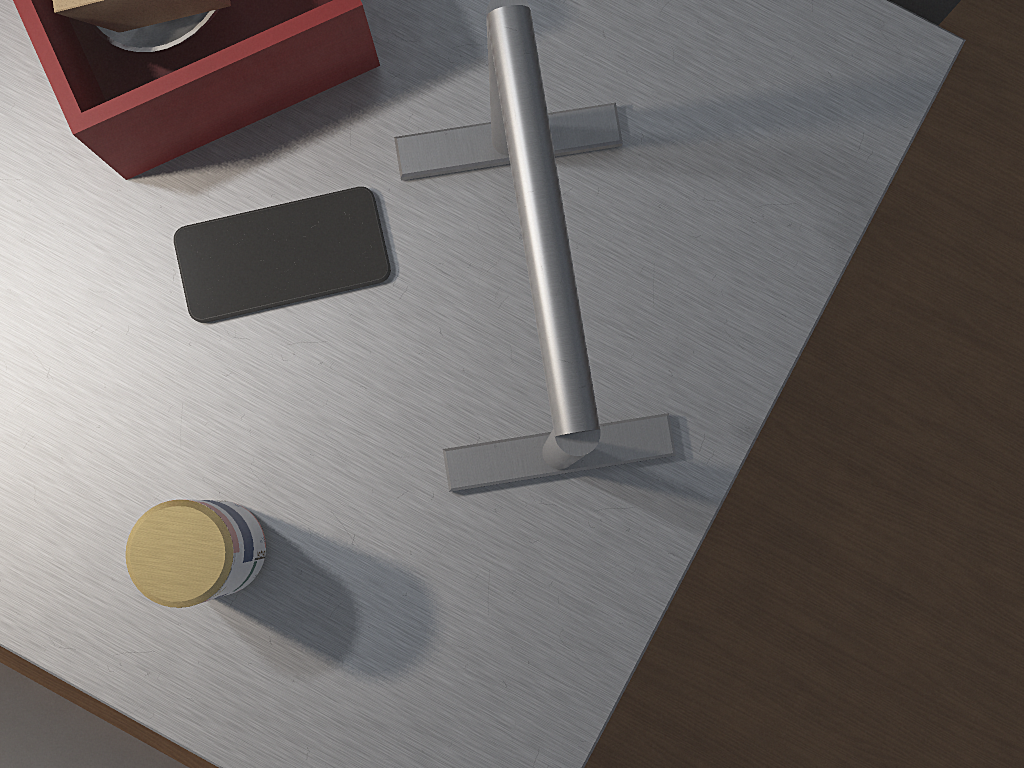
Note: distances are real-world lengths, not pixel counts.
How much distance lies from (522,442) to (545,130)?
0.971ft

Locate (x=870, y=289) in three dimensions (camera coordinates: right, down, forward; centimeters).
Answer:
(41.9, -11.1, 159.1)

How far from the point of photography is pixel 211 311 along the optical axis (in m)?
0.958

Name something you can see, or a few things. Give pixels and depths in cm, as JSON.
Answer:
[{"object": "can", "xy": [194, 551], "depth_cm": 83.0}]

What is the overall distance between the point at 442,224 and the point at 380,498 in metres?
0.200

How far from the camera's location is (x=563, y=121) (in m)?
0.967

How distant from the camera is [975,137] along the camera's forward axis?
1608 millimetres

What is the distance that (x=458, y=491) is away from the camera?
37.61 inches

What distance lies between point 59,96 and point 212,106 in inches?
3.99

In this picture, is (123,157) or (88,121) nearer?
(88,121)

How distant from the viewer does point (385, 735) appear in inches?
37.01

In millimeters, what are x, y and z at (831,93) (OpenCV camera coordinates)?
(231, -210, 982)

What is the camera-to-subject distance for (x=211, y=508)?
33.08 inches

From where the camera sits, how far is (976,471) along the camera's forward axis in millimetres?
1573

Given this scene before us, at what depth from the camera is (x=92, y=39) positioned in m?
0.981

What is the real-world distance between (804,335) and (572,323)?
0.324m

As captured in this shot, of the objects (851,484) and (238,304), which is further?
(851,484)
